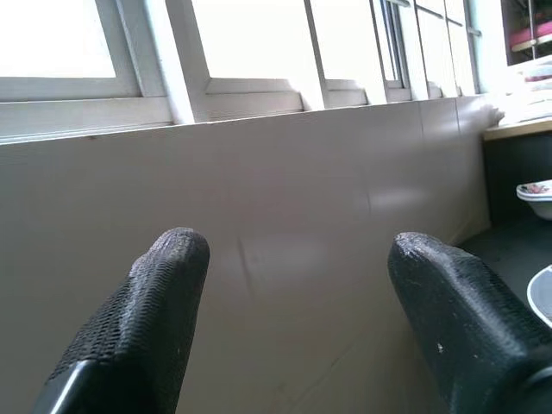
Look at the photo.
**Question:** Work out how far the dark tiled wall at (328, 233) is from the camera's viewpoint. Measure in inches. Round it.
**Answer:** 14

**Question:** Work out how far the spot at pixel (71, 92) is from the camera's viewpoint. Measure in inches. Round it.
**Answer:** 10

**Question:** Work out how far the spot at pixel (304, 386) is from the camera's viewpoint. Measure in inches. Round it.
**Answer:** 12

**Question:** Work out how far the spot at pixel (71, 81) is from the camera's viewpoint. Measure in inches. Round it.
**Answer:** 11

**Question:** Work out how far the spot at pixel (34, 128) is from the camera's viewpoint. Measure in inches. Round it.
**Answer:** 9

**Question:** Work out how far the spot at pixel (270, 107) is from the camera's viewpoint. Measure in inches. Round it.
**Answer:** 16

